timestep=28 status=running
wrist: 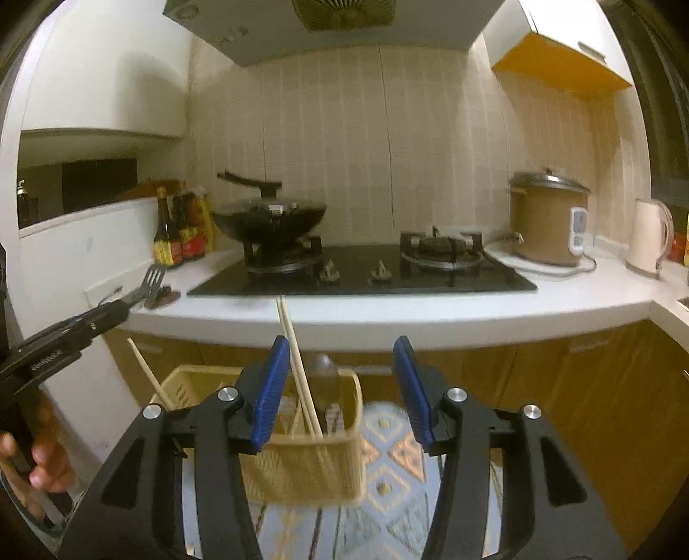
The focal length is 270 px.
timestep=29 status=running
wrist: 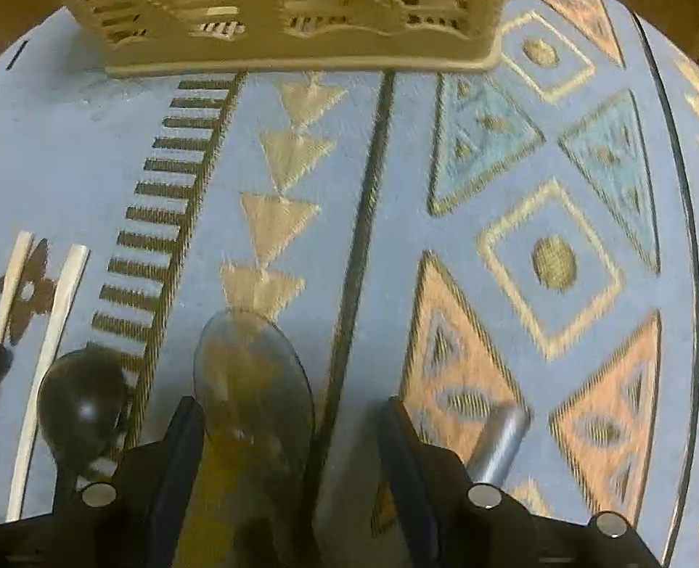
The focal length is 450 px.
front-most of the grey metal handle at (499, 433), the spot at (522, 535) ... the spot at (522, 535)
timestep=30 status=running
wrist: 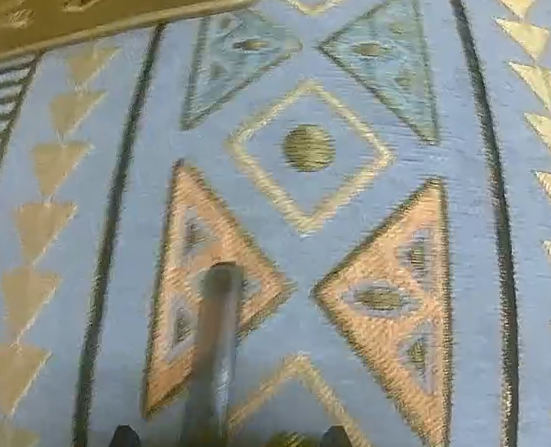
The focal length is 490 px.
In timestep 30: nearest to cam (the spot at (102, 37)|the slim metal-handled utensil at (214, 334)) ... the slim metal-handled utensil at (214, 334)
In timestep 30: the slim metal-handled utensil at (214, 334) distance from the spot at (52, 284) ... 62 millimeters
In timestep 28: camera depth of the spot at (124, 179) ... 837 millimeters
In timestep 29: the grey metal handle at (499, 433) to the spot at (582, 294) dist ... 54 millimeters
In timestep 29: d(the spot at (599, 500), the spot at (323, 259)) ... 122 millimeters
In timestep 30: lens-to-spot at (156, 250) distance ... 155 millimeters
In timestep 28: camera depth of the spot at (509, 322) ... 344 millimeters
